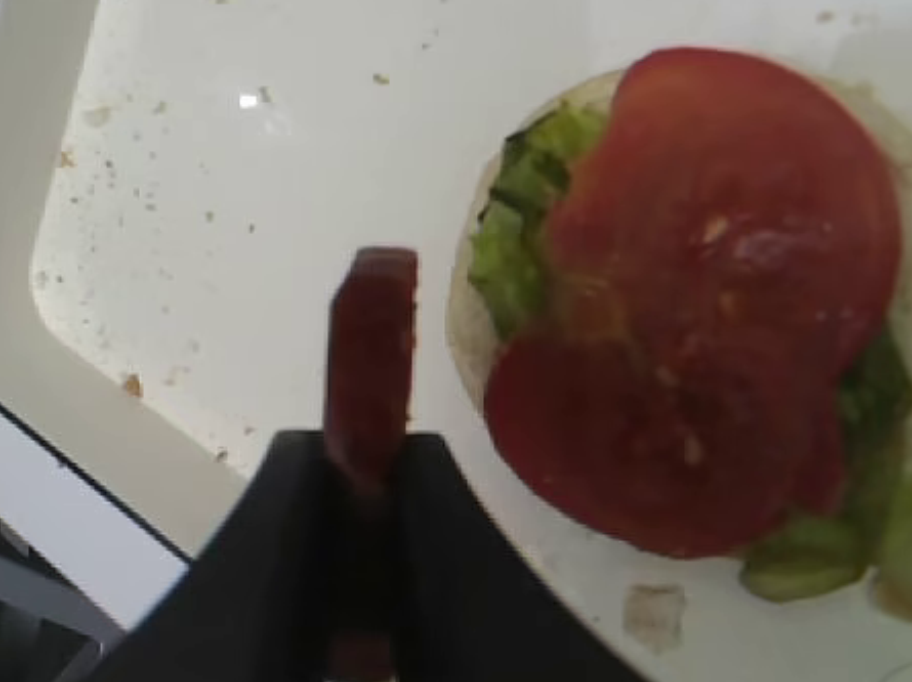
- On the image's horizontal axis, does the tray at <271, 39> fall left or right of the tomato slice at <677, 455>?
- Left.
- To land on the tomato slice, should the tray at <271, 39> move up or down on screen?
- Down.
